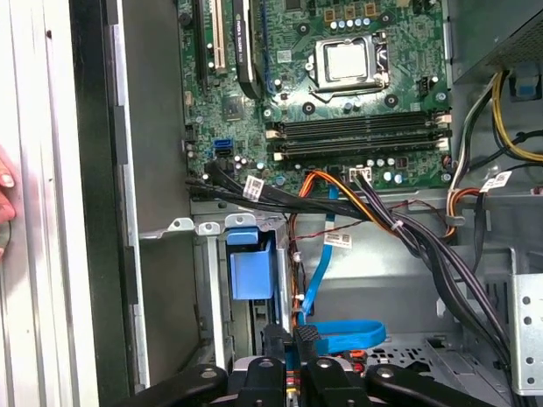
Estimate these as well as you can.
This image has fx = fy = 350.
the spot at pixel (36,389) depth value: 0.381 meters.
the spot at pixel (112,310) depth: 0.183 meters.
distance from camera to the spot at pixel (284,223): 0.264 meters.
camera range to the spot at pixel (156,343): 0.237 meters.
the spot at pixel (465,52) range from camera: 0.297 meters.
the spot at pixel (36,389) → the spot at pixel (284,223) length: 0.357 meters.
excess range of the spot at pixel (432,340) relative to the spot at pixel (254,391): 0.232 meters.
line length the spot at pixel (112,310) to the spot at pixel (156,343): 0.067 meters.
